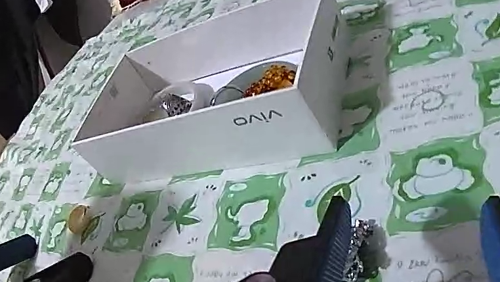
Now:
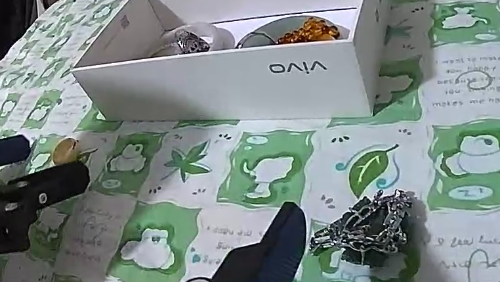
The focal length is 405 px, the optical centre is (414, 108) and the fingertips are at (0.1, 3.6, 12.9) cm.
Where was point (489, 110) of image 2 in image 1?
[442, 129]
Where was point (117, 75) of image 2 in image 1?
[111, 144]
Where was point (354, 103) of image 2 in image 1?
[317, 141]
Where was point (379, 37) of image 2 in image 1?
[337, 72]
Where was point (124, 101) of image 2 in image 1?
[122, 166]
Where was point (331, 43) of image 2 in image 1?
[284, 91]
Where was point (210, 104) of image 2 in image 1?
[195, 159]
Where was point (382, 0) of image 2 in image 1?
[337, 36]
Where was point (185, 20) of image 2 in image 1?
[169, 80]
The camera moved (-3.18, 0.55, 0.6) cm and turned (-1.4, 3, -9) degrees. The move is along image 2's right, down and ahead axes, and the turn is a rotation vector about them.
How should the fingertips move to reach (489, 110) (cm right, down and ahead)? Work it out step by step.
Same point in image 1: (442, 129)
Lens distortion: small
Without the rotation = (442, 129) rotated by (1.4, -3, 9) degrees = (418, 122)
Disparity in x = 418 − 489 = -71 px
Pixels from centre = 418 − 414 = 4 px
Depth = (focal length × move right − pixels from centre × move ahead) / disparity = (405 × (-3.18) − 4 × 0.6) / (-71) = (-1287.9 − 2.4) / (-71) = -1290.3 / (-71) = 18.2 cm
Right of the camera = (x − centre x) × depth / focal length = (489 − 414) × 18.2 / 405 = 3.4 cm
Down from the camera = (y − centre y) × depth / focal length = (110 − 108) × 18.2 / 405 = 0.1 cm
Offset = (right, down, depth) − fingertips = (3.4, 0.1, 18.2) − (0.1, 3.6, 12.9) = (3.3, -3.5, 5.3) cm
If I closed now, would that point be between the fingertips? no
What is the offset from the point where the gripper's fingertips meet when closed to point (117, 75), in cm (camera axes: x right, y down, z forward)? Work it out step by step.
Same point in image 1: (111, 144)
Lens distortion: too large to triangulate
Estimated depth ≈ 17.7 cm
Right of the camera ≈ -16.3 cm
Down from the camera ≈ -1.8 cm
Offset = (right, down, depth) − fingertips = (-16.3, -1.8, 17.7) − (0.1, 3.6, 12.9) = (-16.4, -5.4, 4.8) cm
If I closed now, would that point be between the fingertips? no
